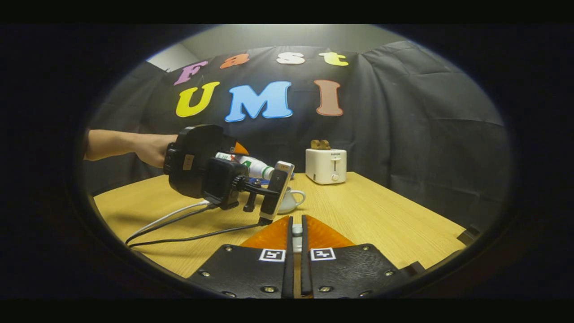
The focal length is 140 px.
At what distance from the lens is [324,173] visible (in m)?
0.50

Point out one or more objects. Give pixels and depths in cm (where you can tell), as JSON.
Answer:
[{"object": "table", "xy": [381, 216], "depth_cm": 23.6}, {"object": "white toaster", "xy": [326, 166], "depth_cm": 49.4}, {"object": "tilted bottle", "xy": [251, 166]}, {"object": "teapot lid", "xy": [295, 231]}]

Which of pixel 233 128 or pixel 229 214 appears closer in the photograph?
pixel 229 214

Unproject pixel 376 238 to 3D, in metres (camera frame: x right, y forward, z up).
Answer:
(0.156, 0.165, -0.131)

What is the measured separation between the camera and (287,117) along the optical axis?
0.62 meters

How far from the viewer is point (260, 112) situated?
2.009ft

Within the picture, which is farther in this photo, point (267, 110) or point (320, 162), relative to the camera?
point (267, 110)

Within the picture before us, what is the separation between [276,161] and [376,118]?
0.63 m

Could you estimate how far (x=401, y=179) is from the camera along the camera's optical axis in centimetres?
51.9

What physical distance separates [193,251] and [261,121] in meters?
0.66

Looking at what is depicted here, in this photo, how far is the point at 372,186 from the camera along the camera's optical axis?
0.45m

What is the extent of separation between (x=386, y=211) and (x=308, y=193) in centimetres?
25.7

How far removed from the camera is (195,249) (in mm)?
141

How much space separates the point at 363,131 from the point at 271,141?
0.50 meters

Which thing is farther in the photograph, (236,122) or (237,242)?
(236,122)

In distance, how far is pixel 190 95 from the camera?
0.54 m

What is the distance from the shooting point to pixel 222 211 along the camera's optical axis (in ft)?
0.98

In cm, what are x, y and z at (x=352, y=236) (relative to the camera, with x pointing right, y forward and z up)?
(11.3, 18.9, -12.7)
